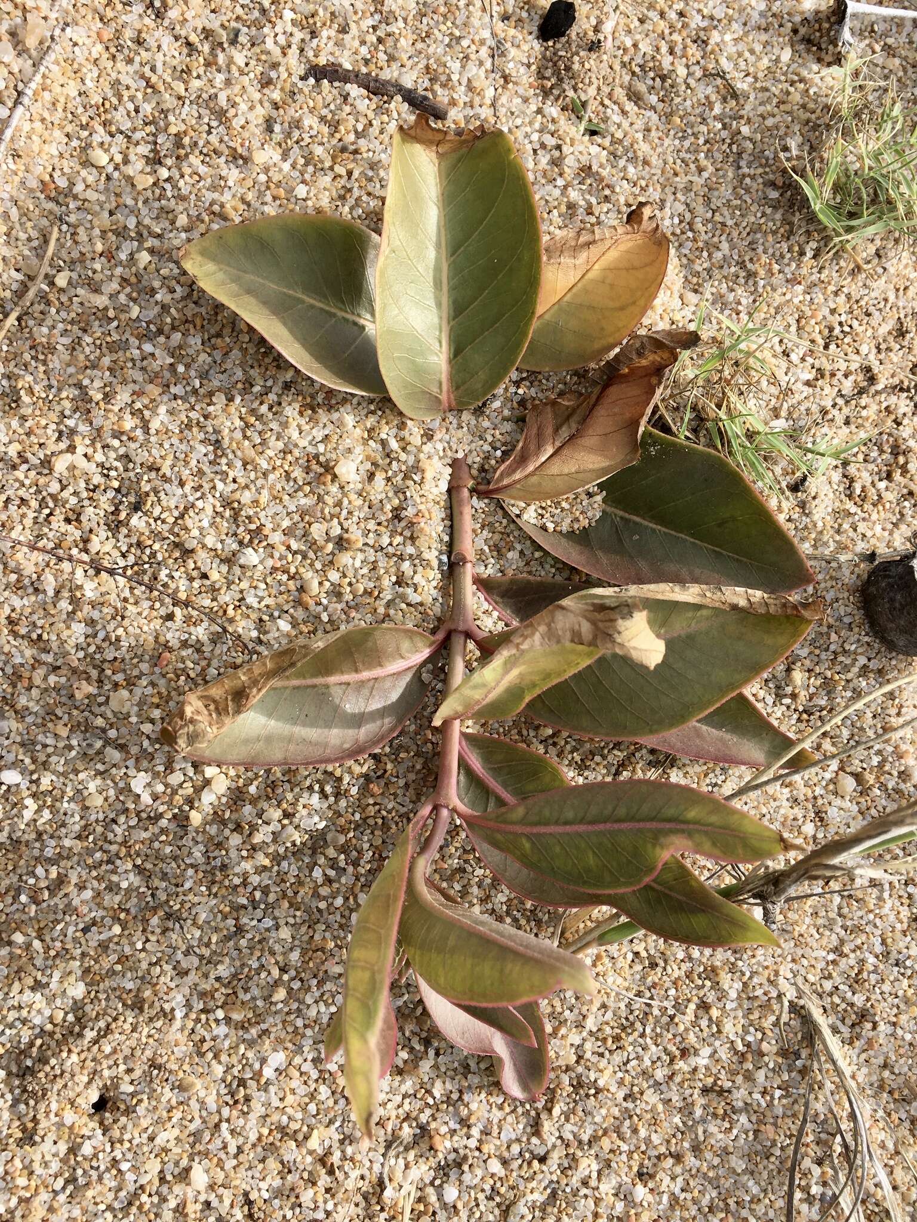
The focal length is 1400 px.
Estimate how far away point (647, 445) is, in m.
0.390
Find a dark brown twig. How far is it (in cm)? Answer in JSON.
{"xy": [377, 87], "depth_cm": 40.4}
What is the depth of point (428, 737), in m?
0.393
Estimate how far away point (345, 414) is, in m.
0.395
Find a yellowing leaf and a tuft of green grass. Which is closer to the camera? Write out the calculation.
Yellowing leaf: at (619, 832), depth ≈ 34.2 cm
Tuft of green grass: at (747, 406), depth ≈ 42.0 cm
Comparison: 34.2 < 42.0
Closer to the camera: yellowing leaf
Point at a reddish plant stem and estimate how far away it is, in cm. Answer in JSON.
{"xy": [457, 634], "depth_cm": 38.4}
